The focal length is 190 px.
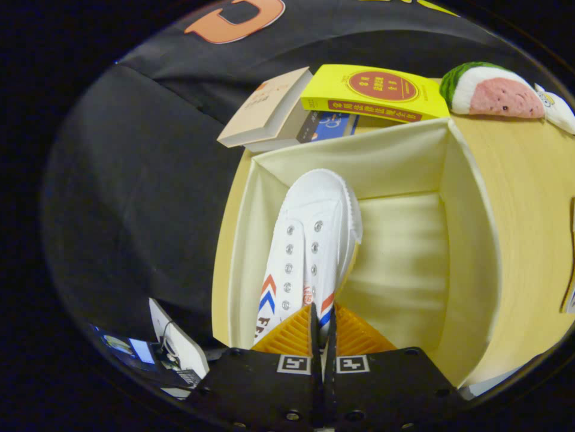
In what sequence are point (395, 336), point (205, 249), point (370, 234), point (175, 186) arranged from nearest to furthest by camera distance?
1. point (395, 336)
2. point (370, 234)
3. point (175, 186)
4. point (205, 249)

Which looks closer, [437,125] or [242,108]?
[437,125]

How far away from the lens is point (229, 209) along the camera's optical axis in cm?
48.8

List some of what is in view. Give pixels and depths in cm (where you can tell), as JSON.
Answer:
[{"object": "watermelon-slice toy", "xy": [491, 89]}, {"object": "beige book", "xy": [266, 108], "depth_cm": 33.5}, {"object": "white canvas shoe", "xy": [310, 246]}, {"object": "small white toy", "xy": [559, 111]}, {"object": "open cream storage box", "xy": [466, 239], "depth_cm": 10.6}, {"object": "yellow book", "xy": [374, 93], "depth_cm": 24.5}]

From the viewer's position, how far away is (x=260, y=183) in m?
0.207

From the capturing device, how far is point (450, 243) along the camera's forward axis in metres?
0.172

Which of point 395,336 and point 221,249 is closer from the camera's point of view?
point 395,336

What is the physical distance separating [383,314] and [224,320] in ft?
1.142

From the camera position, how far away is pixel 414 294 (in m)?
0.180

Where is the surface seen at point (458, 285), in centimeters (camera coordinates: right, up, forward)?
(16.4, -8.1, 12.2)

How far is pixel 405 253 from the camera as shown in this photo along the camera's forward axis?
8.22 inches

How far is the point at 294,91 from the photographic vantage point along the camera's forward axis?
0.338 meters

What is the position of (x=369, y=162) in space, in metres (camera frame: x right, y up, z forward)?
(0.078, 0.061, 0.171)

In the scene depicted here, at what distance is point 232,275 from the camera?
0.547 feet

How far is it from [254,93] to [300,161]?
1.388 ft

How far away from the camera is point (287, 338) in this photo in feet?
0.290

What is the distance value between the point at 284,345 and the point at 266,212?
0.155 meters

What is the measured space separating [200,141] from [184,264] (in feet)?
1.948
